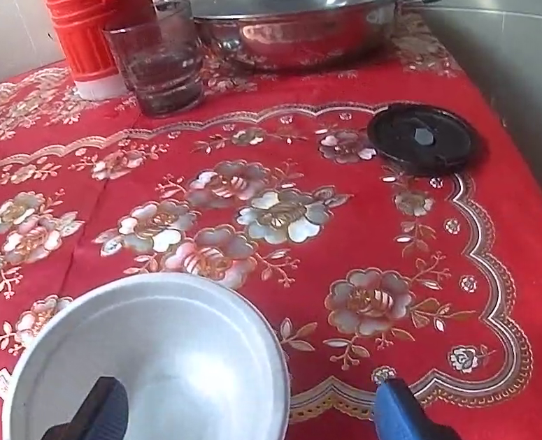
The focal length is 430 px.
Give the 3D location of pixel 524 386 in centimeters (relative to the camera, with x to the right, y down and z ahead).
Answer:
(12.6, 7.8, 17.4)

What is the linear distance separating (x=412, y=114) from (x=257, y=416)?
273 millimetres

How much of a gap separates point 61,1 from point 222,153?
0.888ft

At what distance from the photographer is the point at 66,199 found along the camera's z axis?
339 mm

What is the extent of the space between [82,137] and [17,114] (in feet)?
0.63

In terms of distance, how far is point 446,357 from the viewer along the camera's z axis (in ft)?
0.64

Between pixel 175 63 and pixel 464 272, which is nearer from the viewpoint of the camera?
pixel 464 272

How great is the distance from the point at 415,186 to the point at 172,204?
174 mm

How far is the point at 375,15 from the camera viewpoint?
37.9 cm

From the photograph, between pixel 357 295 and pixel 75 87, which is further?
pixel 75 87

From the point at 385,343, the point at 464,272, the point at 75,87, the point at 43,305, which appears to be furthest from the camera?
the point at 75,87

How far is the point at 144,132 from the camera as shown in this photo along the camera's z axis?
39.7 cm

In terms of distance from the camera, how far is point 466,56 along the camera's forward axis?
2.053ft

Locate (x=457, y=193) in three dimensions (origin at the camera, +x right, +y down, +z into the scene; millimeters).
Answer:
(127, -20, 275)

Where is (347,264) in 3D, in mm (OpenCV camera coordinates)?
(44, 25, 247)

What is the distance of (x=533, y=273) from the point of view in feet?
0.72

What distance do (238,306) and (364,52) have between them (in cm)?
34.6

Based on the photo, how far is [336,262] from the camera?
0.25 metres

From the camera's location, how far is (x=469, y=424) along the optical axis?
16.7 cm

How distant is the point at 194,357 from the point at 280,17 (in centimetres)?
30.0

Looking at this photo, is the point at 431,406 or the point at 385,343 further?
the point at 385,343

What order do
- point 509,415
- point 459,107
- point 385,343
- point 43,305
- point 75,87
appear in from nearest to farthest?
point 509,415
point 385,343
point 43,305
point 459,107
point 75,87

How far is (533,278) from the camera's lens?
0.22 metres
